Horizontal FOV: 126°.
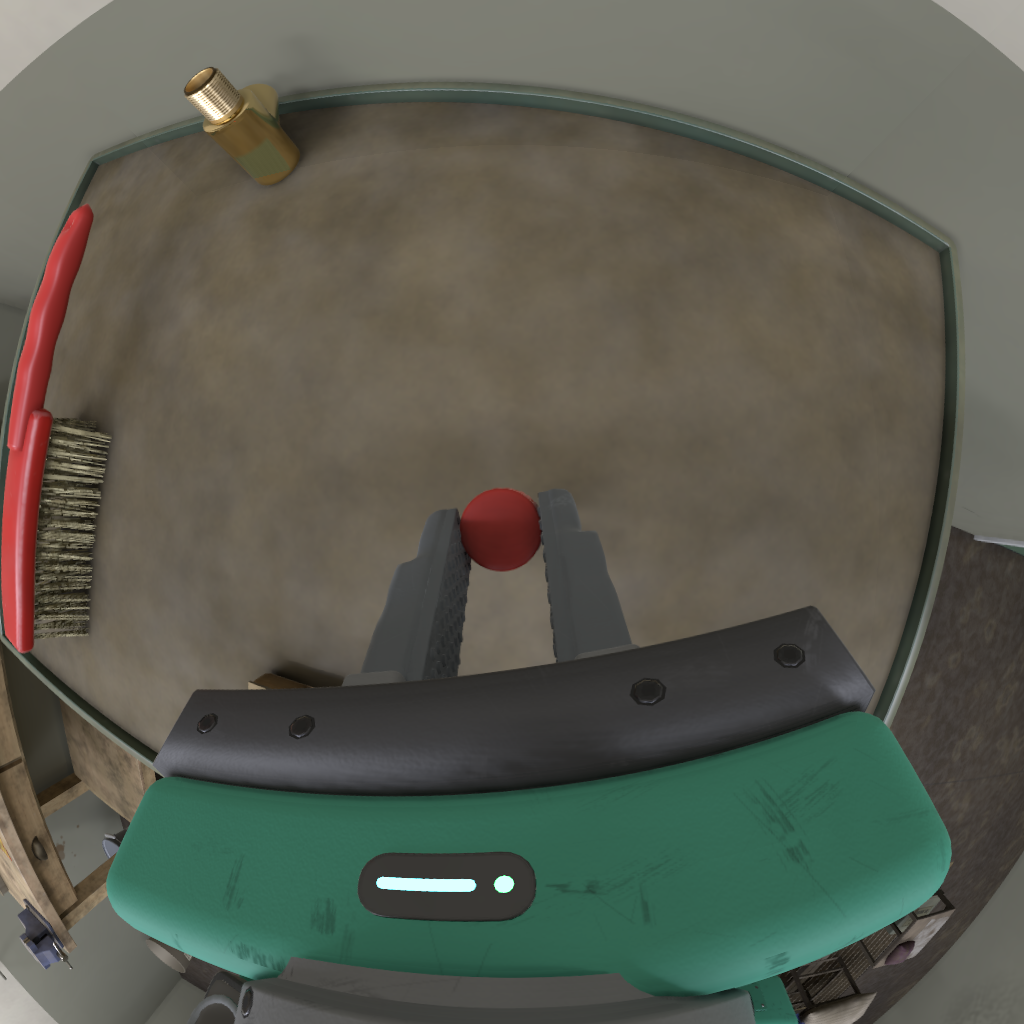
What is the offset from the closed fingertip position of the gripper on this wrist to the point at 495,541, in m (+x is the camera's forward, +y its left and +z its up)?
(-0.010, 0.002, -0.004)

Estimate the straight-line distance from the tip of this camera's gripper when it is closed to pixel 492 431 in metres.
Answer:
0.061

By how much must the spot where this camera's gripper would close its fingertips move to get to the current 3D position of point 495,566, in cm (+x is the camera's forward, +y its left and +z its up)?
(-1.0, 0.2, -1.2)

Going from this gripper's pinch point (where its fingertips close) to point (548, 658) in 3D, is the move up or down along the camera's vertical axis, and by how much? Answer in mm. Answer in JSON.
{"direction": "down", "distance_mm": 61}

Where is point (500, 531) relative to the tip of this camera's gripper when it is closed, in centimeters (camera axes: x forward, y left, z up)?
(-1.1, 0.1, -0.1)

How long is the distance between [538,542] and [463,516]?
0.96 inches

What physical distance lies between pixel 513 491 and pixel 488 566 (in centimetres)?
2.4

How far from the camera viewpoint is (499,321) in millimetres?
197

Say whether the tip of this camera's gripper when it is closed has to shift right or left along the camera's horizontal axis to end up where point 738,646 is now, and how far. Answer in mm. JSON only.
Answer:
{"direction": "right", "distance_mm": 35}

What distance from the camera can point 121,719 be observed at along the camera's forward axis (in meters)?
0.231

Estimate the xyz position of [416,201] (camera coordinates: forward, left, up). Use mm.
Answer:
(197, 48, 157)

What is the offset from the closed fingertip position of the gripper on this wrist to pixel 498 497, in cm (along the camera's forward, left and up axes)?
(-1.1, 0.1, 0.9)

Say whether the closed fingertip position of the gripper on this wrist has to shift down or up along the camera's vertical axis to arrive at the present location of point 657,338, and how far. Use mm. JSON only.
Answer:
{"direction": "up", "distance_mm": 82}

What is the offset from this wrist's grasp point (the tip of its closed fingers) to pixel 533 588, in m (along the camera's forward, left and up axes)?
(0.049, -0.012, -0.029)

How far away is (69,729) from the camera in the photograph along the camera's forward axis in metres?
1.105

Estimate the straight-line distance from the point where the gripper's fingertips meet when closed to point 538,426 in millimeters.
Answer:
63

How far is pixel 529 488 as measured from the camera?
7.85 inches

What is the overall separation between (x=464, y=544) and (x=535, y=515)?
24 mm

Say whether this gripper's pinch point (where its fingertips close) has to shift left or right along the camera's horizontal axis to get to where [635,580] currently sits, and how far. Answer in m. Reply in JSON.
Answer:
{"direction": "right", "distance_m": 0.057}

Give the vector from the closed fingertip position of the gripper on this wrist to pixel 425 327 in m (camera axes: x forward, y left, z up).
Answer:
(0.047, 0.037, 0.089)
